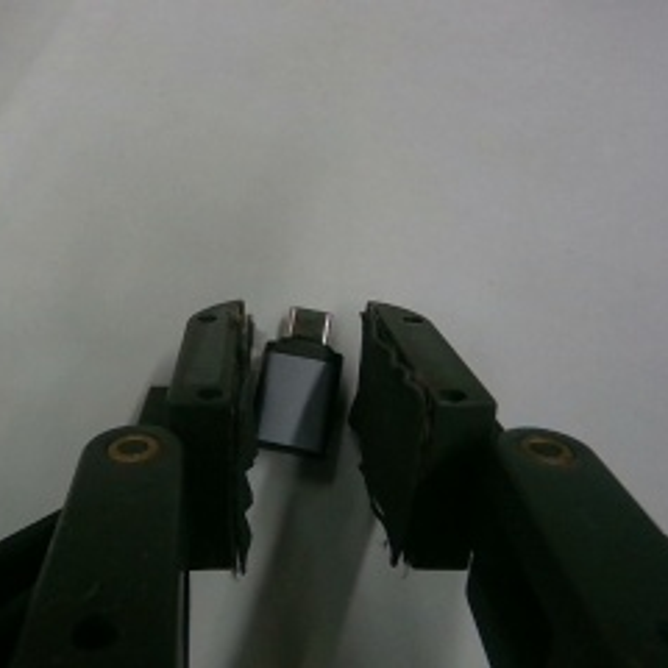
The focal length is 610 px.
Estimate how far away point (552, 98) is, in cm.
13.7
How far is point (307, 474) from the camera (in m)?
0.11
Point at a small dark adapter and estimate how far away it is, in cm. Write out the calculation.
Pixel: (301, 363)
Edge pixels: (263, 375), (334, 387)
Size in pixels = √((334 - 263)² + (387 - 375)²) = 72 px
Actual size ≈ 1.3 cm
Distance from the camera = focal length · actual size / size in pixels = 610 · 1.3 / 72 = 11.0 cm
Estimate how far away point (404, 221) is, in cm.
12.5
